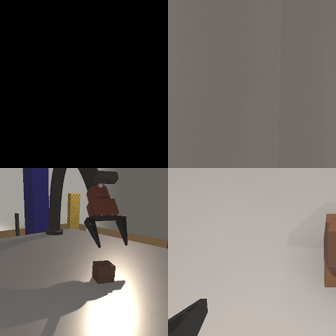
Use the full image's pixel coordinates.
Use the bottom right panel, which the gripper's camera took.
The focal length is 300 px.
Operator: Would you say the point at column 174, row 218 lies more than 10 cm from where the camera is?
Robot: yes
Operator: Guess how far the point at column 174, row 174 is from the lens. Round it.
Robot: approx. 32 cm
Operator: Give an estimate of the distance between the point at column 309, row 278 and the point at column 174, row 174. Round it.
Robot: approx. 18 cm
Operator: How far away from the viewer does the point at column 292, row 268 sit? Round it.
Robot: approx. 26 cm
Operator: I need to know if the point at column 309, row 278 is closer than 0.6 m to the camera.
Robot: yes
